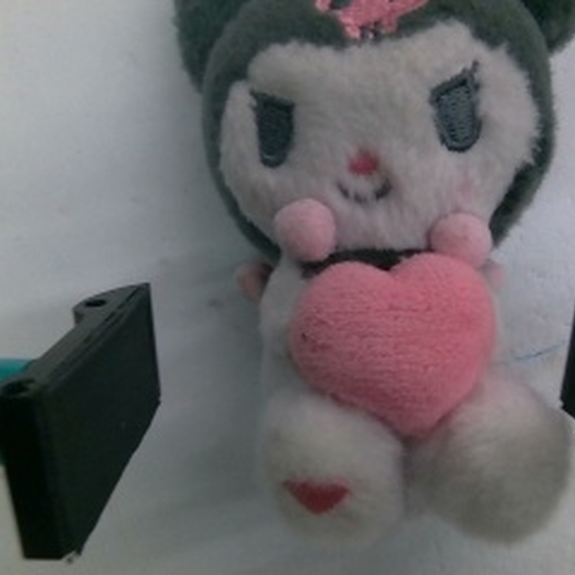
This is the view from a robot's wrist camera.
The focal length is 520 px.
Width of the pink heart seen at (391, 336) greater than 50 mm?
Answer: No.
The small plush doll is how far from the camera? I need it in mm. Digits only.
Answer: 77
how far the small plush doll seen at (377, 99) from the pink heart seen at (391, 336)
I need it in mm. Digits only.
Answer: 35
